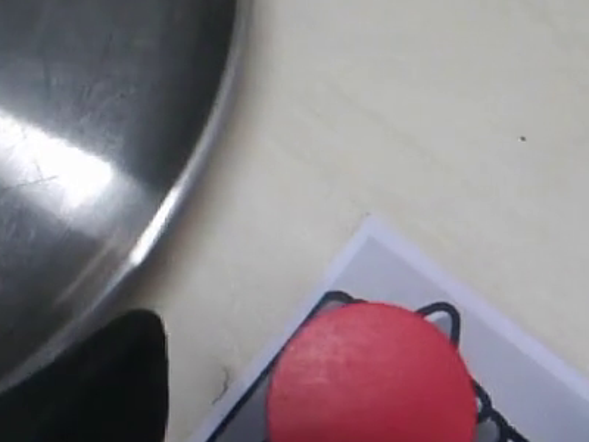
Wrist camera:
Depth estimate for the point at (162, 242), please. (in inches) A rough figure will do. 7
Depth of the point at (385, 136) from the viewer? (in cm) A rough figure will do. 19
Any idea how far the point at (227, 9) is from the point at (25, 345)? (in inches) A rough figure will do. 4
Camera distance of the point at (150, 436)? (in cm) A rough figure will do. 12
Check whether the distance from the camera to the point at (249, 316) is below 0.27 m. yes
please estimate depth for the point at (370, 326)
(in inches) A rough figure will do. 5
